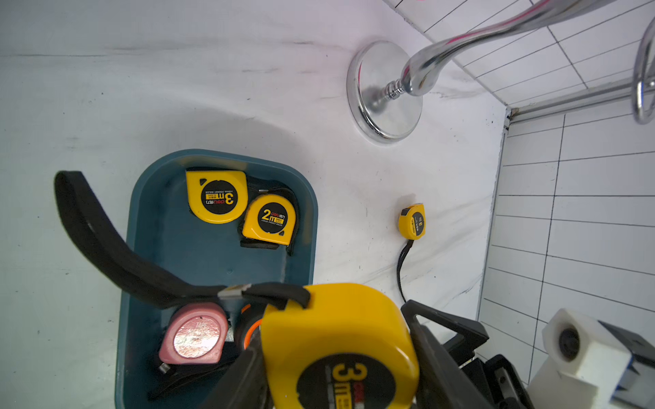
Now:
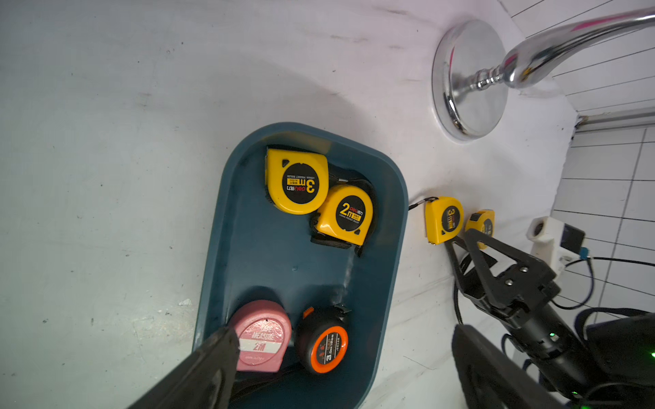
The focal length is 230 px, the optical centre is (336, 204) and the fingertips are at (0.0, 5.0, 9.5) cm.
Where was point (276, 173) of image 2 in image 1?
[195, 191]
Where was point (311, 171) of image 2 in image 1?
[229, 186]
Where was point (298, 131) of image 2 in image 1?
[200, 155]
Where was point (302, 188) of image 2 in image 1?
[221, 201]
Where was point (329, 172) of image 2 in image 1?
[248, 185]
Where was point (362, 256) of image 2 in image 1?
[292, 254]
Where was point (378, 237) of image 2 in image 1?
[301, 236]
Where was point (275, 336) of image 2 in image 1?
[211, 331]
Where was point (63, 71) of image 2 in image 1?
out of view
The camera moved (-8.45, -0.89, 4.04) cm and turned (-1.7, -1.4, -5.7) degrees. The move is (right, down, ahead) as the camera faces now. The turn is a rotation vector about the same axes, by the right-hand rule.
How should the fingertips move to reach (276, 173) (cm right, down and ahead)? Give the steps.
Match in image 1: (195, 191)
Lens distortion: small
Corrected for the turn = (195, 191) rotated by (1.7, 1.4, 5.7) degrees = (204, 171)
Parallax in x = 204 - 276 = -72 px
Pixels from centre = 204 - 336 = -132 px
Depth = (focal length × move right - pixels from centre × move ahead) / parallax = (230 × (-8.45) - (-132) × 4.04) / (-72) = (-1943.5 - (-533.28)) / (-72) = -1410.22 / (-72) = 19.6 cm
Right of the camera = (x - centre x) × depth / focal length = (276 - 336) × 19.6 / 230 = -5.1 cm
Down from the camera = (y - centre y) × depth / focal length = (173 - 204) × 19.6 / 230 = -2.6 cm
Offset = (right, down, depth) - fingertips = (-5.1, -2.6, 19.6) - (0.0, 5.0, 9.5) = (-5.1, -7.6, 10.1) cm
Would the fingertips close on that exact spot? no
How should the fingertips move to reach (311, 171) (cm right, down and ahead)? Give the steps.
Match in image 1: (229, 186)
Lens distortion: small
Corrected for the turn = (229, 186) rotated by (1.7, 1.4, 5.7) degrees = (238, 169)
Parallax in x = 238 - 311 = -73 px
Pixels from centre = 238 - 336 = -98 px
Depth = (focal length × move right - pixels from centre × move ahead) / parallax = (230 × (-8.45) - (-98) × 4.04) / (-73) = (-1943.5 - (-395.92)) / (-73) = -1547.58 / (-73) = 21.2 cm
Right of the camera ≈ -2.2 cm
Down from the camera ≈ -2.9 cm
Offset = (right, down, depth) - fingertips = (-2.2, -2.9, 21.2) - (0.0, 5.0, 9.5) = (-2.2, -7.9, 11.7) cm
Would the fingertips close on that exact spot? no
